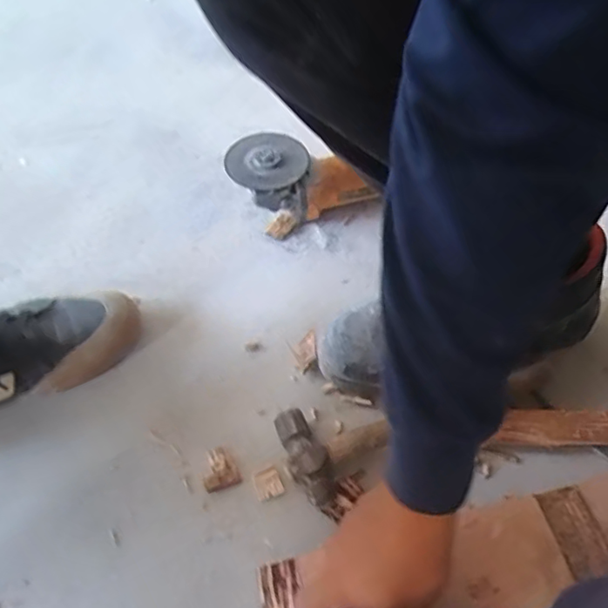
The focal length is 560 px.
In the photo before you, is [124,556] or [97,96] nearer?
[124,556]

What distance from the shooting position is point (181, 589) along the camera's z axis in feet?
1.57

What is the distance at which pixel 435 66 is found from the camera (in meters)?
0.24

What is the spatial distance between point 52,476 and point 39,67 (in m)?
0.48

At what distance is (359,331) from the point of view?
21.65 inches

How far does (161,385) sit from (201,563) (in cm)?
18.3

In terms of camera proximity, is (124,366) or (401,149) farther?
(124,366)

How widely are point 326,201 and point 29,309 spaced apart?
1.195 feet

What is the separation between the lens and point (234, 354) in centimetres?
61.2

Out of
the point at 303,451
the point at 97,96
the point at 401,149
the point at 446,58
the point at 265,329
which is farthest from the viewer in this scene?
the point at 97,96

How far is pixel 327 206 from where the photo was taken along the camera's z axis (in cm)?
72.1

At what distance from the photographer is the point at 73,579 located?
0.48 m

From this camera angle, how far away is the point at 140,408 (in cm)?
56.8

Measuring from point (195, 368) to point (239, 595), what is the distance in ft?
0.75

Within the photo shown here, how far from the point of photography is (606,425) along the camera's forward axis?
20.92 inches

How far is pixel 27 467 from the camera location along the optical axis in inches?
21.01

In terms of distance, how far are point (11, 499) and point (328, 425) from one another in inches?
11.90

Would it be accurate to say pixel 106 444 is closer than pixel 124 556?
No

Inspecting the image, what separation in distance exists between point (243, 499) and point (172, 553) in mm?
75

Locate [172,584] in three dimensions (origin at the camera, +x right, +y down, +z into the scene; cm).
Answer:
(-11.2, 24.0, 47.9)

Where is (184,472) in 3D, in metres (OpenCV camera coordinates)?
(-0.112, 0.159, 0.530)

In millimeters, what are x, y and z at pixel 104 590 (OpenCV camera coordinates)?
(-168, 243, 476)

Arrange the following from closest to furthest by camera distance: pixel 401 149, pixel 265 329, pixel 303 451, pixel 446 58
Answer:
1. pixel 446 58
2. pixel 401 149
3. pixel 303 451
4. pixel 265 329
